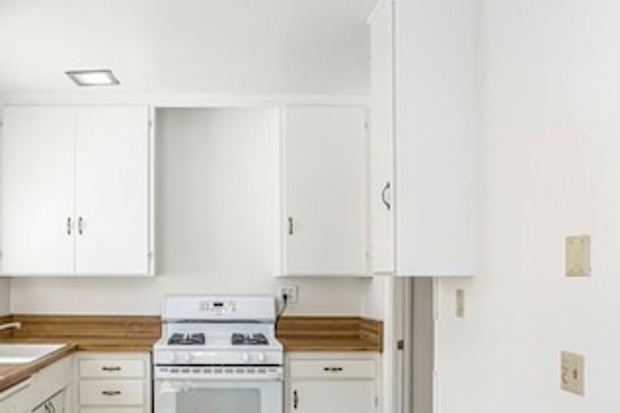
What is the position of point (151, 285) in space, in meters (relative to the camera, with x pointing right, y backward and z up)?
(-1.09, -4.16, -0.54)

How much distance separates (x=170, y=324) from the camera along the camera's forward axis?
158 inches

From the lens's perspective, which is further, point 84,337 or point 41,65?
point 84,337

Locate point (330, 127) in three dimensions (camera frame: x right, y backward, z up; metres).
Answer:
(0.11, -4.07, 0.48)

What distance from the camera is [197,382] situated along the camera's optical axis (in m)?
3.54

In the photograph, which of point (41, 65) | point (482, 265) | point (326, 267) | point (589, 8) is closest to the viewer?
point (589, 8)

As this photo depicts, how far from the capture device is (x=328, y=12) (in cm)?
279

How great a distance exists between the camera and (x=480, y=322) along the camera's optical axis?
92.3 inches

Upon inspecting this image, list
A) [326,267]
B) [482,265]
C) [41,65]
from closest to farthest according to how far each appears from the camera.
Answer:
1. [482,265]
2. [41,65]
3. [326,267]

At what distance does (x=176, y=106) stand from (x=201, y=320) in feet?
4.54

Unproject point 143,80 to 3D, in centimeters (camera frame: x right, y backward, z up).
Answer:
(-97, -364, 71)

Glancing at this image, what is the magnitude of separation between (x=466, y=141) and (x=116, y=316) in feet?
8.84

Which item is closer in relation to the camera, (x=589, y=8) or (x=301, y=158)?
(x=589, y=8)

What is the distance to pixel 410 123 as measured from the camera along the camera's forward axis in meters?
2.44

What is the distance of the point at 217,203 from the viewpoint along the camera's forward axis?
14.0 feet

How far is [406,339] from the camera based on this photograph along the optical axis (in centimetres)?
371

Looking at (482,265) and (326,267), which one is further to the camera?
(326,267)

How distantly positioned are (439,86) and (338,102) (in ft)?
5.45

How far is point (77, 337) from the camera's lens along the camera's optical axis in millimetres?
3990

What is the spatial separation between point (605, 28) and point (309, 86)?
90.1 inches

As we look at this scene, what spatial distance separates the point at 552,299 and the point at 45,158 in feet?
10.3

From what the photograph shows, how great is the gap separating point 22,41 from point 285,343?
2.25 meters

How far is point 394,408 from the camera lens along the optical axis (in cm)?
366
